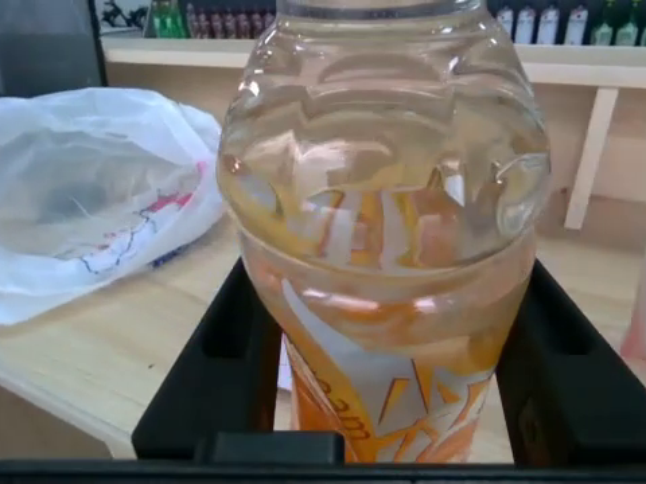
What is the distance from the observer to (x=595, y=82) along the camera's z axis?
41.0cm

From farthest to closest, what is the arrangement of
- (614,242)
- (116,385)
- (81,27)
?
(81,27) > (614,242) > (116,385)

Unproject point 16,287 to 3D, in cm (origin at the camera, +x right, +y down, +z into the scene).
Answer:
(-30.2, 4.5, 44.7)

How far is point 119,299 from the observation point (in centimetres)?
44.7

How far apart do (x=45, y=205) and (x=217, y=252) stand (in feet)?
0.861

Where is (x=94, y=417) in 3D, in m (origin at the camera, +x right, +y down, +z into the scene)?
(-0.167, 0.129, 0.329)

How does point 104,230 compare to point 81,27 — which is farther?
point 81,27

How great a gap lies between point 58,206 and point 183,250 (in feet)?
0.693

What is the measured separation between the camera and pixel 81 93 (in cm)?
55.9

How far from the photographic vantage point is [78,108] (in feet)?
1.822

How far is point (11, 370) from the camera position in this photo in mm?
375

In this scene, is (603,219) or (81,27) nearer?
(603,219)

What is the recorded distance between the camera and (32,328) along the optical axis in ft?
1.370

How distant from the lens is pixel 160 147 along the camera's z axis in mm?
601

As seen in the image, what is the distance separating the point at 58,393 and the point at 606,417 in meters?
0.389

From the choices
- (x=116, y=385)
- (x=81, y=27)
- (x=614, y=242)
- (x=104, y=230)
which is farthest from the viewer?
(x=81, y=27)

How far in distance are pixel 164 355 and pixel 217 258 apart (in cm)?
14.5

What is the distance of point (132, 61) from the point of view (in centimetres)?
69.4

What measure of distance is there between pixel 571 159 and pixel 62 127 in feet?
2.017

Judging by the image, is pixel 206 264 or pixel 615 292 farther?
pixel 206 264

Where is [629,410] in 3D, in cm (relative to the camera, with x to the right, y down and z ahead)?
(4.9, 2.7, 6.7)

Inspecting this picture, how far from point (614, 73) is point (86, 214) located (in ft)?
2.096

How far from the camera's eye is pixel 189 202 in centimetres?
49.3
